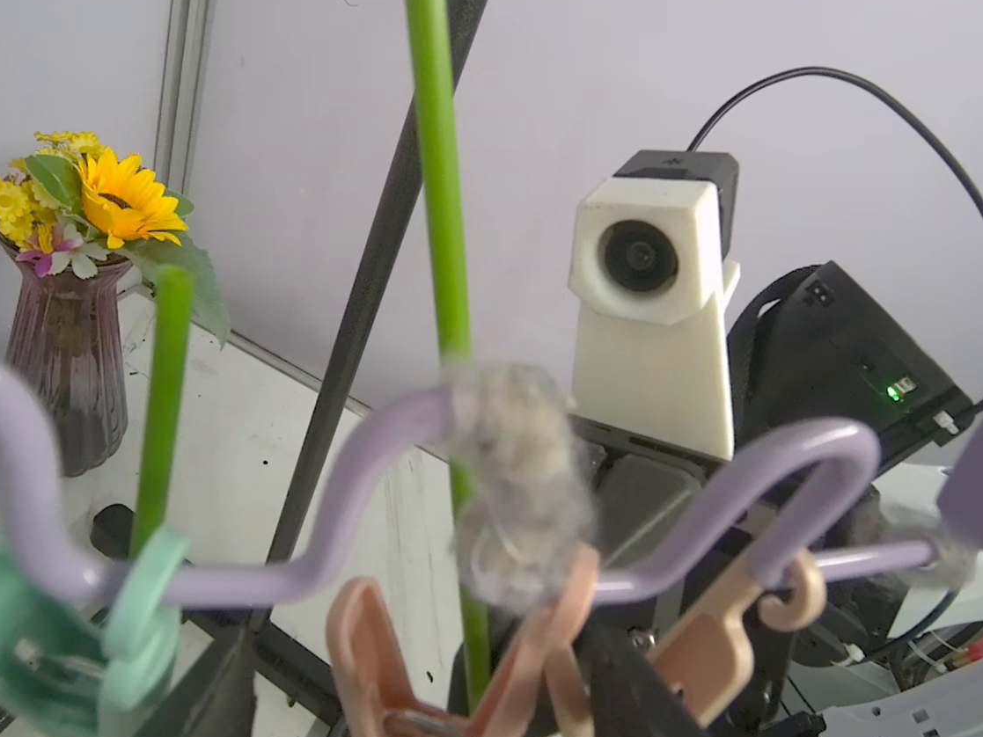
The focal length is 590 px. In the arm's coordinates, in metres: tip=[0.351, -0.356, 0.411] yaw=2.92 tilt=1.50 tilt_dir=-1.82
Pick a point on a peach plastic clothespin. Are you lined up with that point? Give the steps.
Peach plastic clothespin: at (421, 722)
Going straight down, the gripper lands at: (410, 695)
Offset right in the picture ≈ 0.002 m
Offset up in the picture ≈ -0.002 m
Picture right, in the arm's axes = (cos(yaw), sin(yaw)) = (cos(2.92), sin(2.92)) = (-0.976, 0.220)
Picture up, in the arm's axes = (-sin(yaw), cos(yaw)) = (-0.220, -0.976)
Move = offset right × picture right + offset up × picture up = 0.002 × (-0.976, 0.220) + (-0.002) × (-0.220, -0.976) = (-0.002, 0.002) m
Target = tip + move = (0.351, -0.356) + (-0.002, 0.002) = (0.349, -0.354) m
Length of the move = √((-0.002)² + 0.002²) = 0.003 m
Lined up (within 0.02 m)? 0.003 < 0.02, so yes
